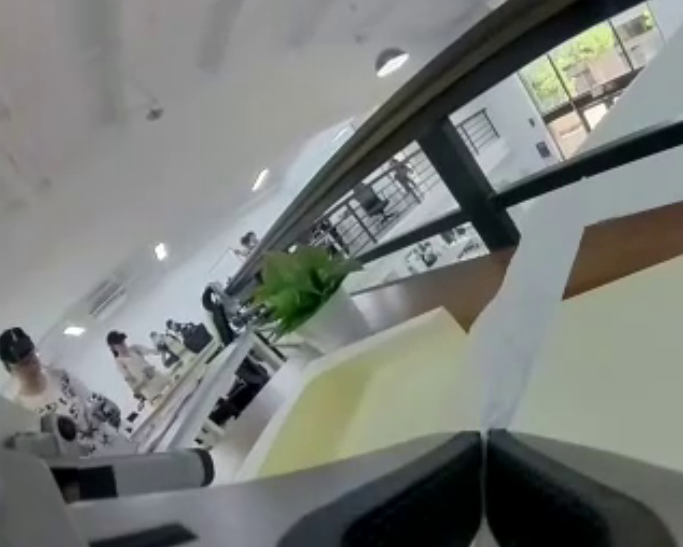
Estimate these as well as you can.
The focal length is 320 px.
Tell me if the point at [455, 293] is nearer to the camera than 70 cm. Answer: Yes
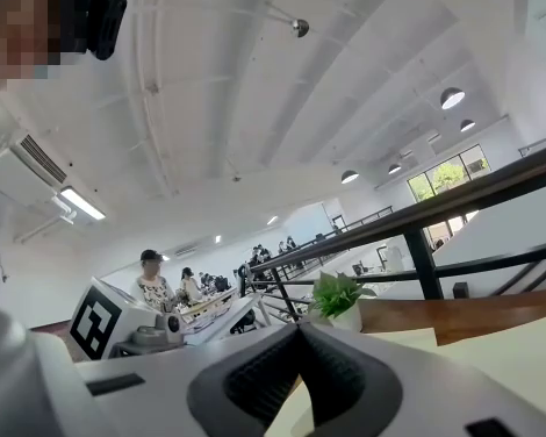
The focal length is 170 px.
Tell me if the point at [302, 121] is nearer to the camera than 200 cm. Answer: No
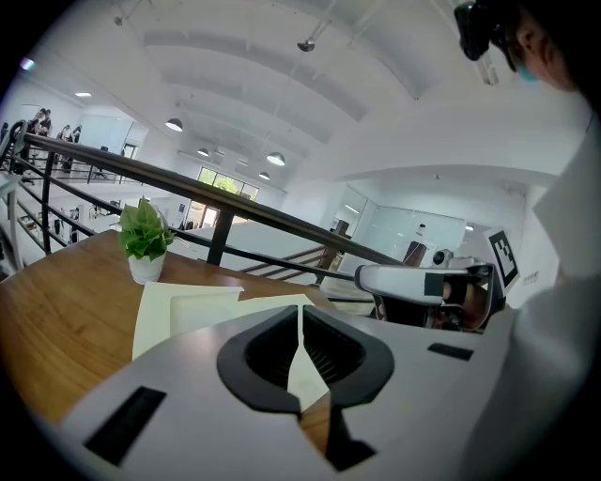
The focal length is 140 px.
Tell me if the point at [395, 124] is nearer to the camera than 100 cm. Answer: No
